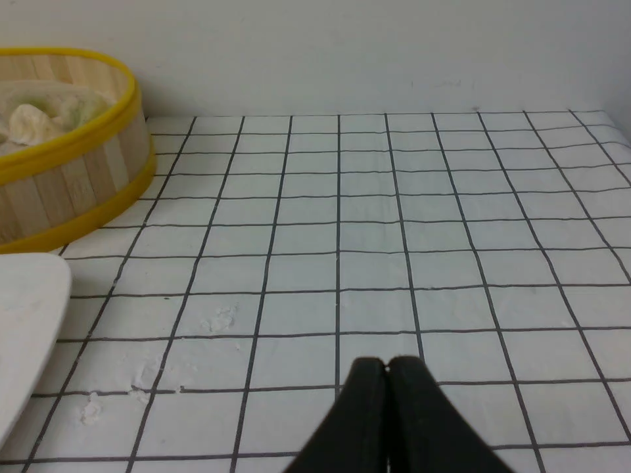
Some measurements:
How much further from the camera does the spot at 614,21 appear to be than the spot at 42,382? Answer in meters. 0.215
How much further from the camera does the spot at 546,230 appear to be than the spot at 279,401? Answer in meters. 0.114
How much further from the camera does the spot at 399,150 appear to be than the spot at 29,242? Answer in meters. 0.113
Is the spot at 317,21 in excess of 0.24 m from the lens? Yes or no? Yes.
